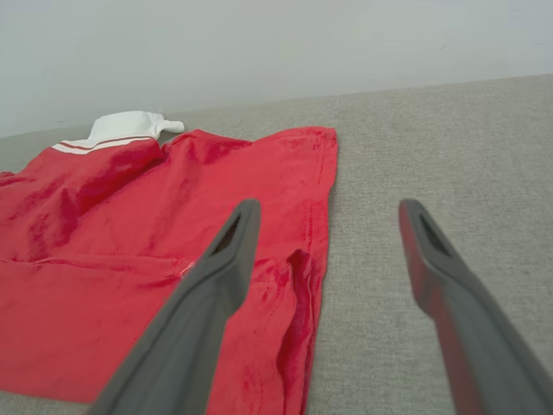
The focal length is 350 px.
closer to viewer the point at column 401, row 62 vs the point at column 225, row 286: The point at column 225, row 286.
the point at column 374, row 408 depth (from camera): 16.9 centimetres.
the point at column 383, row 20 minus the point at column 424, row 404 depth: 31.0 centimetres.
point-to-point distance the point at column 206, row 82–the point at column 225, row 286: 59.3 centimetres.
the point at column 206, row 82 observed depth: 61.6 centimetres.
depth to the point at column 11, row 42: 65.7 centimetres.
